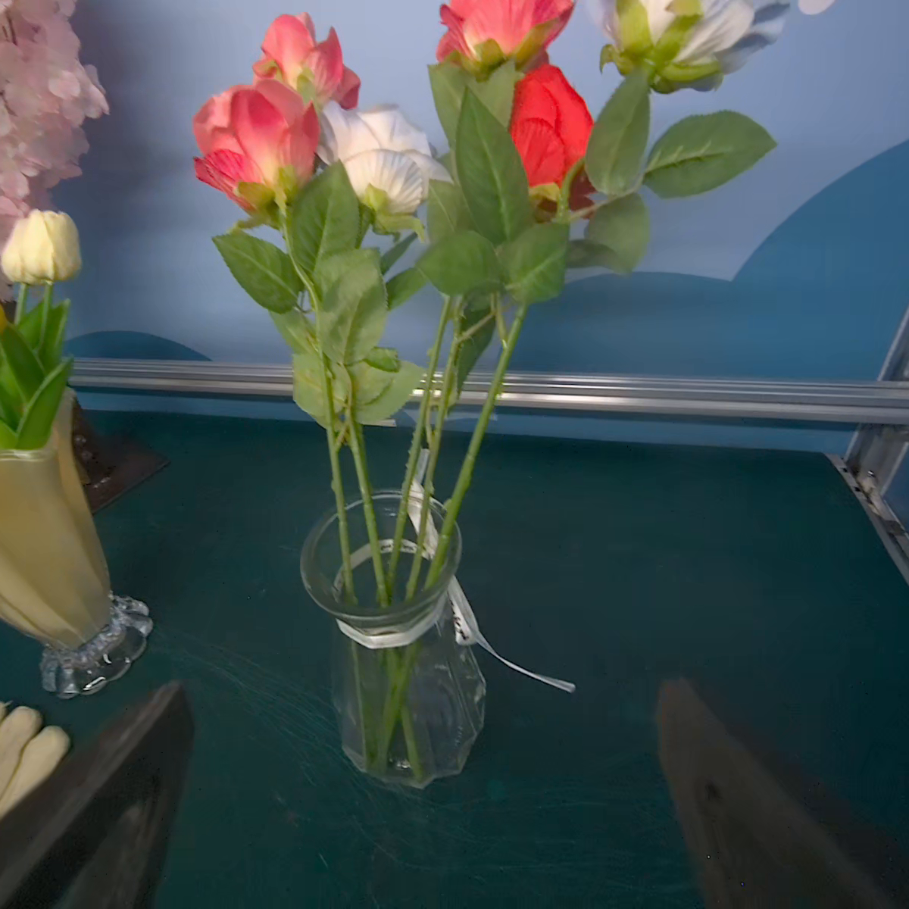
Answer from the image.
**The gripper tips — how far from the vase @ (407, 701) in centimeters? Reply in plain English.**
My estimate: 24.8 centimeters.

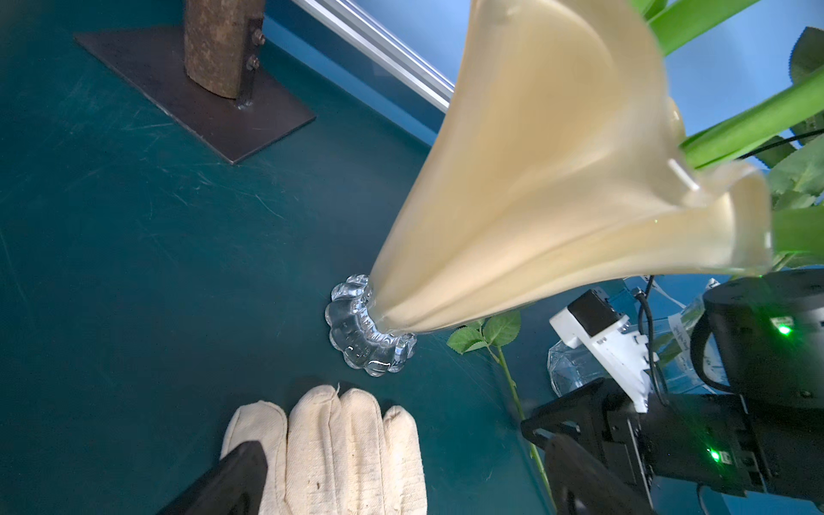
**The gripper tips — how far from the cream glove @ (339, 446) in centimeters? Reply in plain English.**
My estimate: 11.7 centimeters.

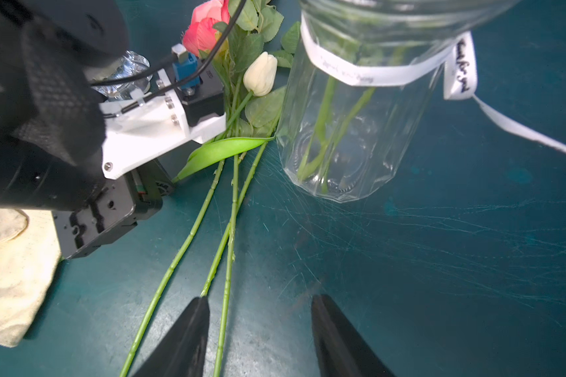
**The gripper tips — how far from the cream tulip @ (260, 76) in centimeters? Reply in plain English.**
My estimate: 23.4 centimeters.

